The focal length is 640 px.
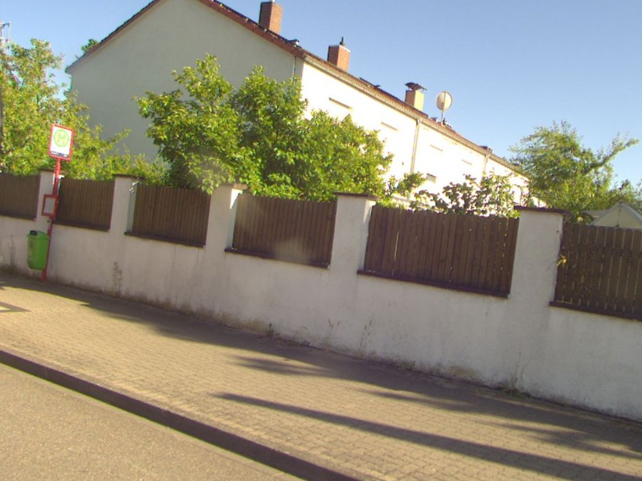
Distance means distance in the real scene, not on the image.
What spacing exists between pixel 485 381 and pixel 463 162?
18.1 m

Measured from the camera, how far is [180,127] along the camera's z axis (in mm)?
10406

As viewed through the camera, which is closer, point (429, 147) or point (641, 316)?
point (641, 316)

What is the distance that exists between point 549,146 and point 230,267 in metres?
9.78

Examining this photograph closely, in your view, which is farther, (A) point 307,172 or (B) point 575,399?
(A) point 307,172

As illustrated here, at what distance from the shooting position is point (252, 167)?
1073cm

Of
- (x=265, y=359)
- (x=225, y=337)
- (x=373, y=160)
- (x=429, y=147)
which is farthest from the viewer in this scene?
(x=429, y=147)

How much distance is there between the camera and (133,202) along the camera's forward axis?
1180cm

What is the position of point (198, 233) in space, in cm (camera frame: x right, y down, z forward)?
(-203, -11, 1077)

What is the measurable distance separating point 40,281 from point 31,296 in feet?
7.90

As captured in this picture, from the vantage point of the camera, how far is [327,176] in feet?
39.5

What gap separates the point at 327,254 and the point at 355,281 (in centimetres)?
68

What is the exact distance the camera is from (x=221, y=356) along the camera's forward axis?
7886 millimetres

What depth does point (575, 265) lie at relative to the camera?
6909mm

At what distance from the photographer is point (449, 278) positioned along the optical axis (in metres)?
7.87

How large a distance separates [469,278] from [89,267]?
776cm

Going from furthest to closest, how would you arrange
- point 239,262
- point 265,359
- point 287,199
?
point 287,199 → point 239,262 → point 265,359

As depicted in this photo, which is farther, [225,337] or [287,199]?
[287,199]

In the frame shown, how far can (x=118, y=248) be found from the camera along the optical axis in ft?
39.0

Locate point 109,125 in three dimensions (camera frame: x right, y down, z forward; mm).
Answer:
(-6655, -3507, 20859)

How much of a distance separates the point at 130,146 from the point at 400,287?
14.2 metres

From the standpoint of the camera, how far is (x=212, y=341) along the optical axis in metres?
8.88

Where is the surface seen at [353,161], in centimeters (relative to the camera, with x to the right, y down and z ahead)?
(72, -161, 1349)
